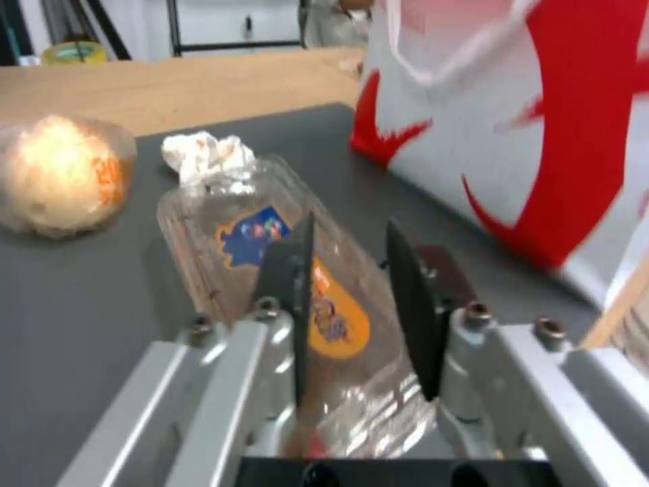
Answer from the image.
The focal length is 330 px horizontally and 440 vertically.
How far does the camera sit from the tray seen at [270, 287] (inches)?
Depth: 3.8 inches.
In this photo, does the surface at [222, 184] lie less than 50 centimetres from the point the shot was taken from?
Yes.
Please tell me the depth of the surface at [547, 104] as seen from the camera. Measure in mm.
Maybe 226 millimetres.
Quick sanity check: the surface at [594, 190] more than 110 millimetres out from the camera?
Yes.
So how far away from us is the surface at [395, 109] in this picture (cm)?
About 33.7 centimetres from the camera.
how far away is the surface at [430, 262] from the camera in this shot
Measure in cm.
It's roughly 10.3 centimetres from the lens.
